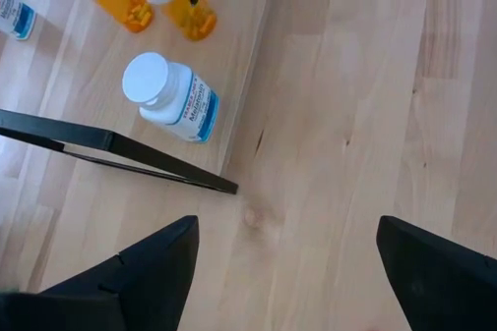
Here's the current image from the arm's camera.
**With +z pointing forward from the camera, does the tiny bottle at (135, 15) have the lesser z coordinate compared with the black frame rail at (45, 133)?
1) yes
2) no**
2)

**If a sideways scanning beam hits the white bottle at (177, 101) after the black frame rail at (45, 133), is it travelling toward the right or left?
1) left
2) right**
2)

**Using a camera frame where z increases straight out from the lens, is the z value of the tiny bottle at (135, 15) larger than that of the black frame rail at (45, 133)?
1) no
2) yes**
2)

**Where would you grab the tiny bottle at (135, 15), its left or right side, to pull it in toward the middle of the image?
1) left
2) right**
2)

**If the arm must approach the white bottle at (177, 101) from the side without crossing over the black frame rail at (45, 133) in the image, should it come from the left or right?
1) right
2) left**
1)

